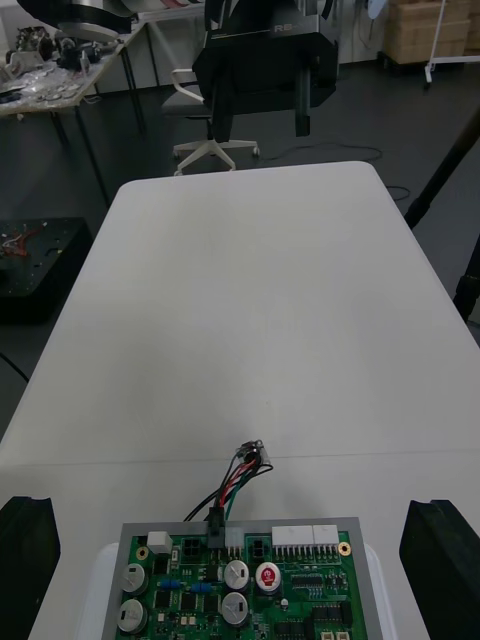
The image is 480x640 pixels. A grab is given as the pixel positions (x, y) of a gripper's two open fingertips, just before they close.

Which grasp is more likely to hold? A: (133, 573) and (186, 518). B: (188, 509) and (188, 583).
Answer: A

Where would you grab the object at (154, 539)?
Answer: [[130, 543], [194, 553]]

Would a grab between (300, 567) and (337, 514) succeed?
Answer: No

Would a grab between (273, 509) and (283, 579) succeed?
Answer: No

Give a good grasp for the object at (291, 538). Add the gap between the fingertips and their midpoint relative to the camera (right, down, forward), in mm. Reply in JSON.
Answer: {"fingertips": [[301, 514], [308, 573]], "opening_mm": 41, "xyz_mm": [54, 169, 297]}

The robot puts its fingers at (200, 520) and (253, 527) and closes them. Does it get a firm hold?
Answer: Yes

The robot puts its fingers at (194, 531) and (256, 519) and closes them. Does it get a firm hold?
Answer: Yes

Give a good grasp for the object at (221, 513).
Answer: [[195, 524], [257, 521]]

